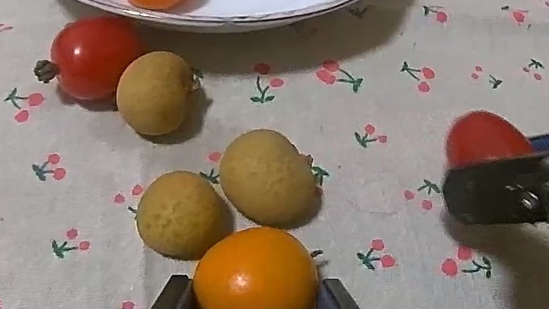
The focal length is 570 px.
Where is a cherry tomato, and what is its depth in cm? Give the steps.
Position in the image: (93, 49)
Opposite edges: (64, 92), (119, 17)
Span in the image = sqrt((119 - 64)^2 + (92 - 17)^2) = 93 px
Actual span ≈ 3.3 cm
Depth = focal length * actual span / span in the image = 570 * 3.3 / 93 = 20.2 cm
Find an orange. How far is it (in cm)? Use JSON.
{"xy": [254, 284], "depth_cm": 14.5}
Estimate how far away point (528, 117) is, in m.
0.232
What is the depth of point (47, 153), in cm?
19.6
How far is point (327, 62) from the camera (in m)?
0.231
